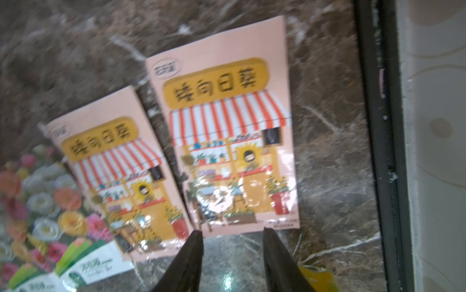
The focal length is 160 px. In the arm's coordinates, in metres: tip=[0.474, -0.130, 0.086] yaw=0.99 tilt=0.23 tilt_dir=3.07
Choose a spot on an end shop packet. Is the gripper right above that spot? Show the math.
End shop packet: at (226, 141)
Going straight down, the gripper lands at: (240, 182)
Error right in the picture ≈ -0.014 m
Error up in the picture ≈ 0.039 m
Picture right, in the arm's axes = (cos(yaw), sin(yaw)) = (cos(0.99), sin(0.99)) = (0.549, 0.836)
Picture up, in the arm's axes = (-sin(yaw), cos(yaw)) = (-0.836, 0.549)
Move = error right × picture right + error up × picture up = -0.014 × (0.549, 0.836) + 0.039 × (-0.836, 0.549) = (-0.040, 0.010) m
Goal = tip + move = (0.474, -0.130) + (-0.040, 0.010) = (0.434, -0.120) m
Distance to move = √((-0.040)² + 0.010²) = 0.041 m
Lined up (within 0.02 m)? 0.041 ≥ 0.02, so no
